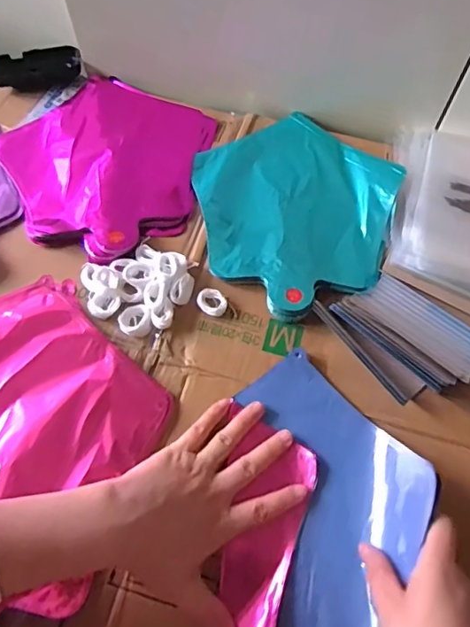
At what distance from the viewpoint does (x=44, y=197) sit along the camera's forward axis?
0.531 metres

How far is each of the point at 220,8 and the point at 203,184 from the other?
8.89 inches

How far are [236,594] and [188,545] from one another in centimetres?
5.8

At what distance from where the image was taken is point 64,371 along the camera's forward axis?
18.05 inches

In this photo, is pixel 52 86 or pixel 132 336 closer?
pixel 132 336

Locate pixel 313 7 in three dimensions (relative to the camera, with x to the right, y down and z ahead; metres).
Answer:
(0.102, -0.392, 0.581)

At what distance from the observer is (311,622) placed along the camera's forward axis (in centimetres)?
40.5

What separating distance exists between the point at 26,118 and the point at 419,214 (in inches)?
19.03

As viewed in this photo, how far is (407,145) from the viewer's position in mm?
578

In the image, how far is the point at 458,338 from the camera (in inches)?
18.37

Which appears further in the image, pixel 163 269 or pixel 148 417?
pixel 163 269

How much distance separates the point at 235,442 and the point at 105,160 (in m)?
0.336

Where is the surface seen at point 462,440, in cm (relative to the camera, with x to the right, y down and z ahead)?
(19.4, 10.4, 45.3)

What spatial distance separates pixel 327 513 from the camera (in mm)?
429

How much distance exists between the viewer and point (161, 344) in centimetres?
48.0

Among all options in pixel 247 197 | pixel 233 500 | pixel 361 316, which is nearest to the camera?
pixel 233 500

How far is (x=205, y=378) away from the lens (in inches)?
18.46

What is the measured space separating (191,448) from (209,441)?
1.7 centimetres

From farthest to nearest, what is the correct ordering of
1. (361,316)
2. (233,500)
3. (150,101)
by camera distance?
(150,101), (361,316), (233,500)

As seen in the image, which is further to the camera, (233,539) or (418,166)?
(418,166)

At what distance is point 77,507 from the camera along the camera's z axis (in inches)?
13.80

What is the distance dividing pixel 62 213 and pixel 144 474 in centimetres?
28.5

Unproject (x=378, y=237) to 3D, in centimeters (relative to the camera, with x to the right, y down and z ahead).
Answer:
(15.0, -8.1, 51.6)
